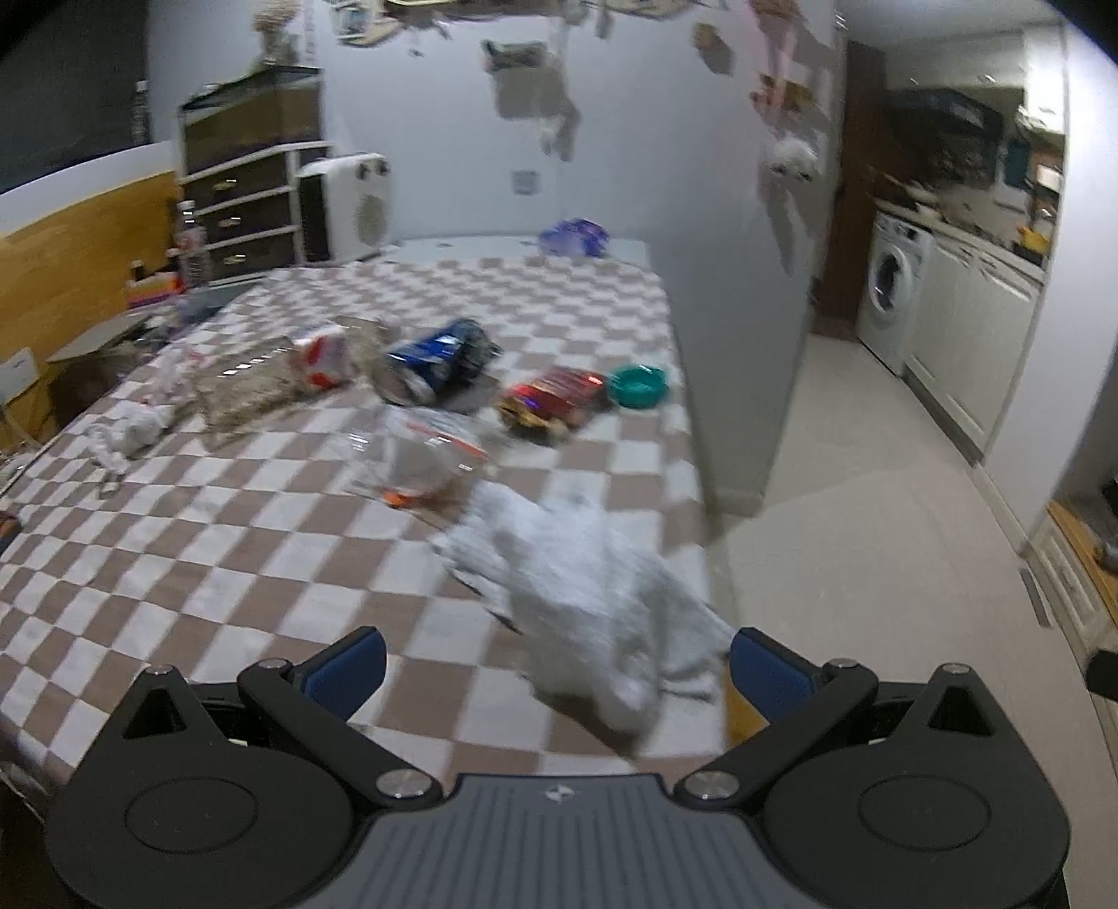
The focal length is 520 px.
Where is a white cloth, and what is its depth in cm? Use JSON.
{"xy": [615, 633], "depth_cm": 20.5}
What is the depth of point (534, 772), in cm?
19.8
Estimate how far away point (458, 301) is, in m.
0.664
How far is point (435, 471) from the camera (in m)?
0.324
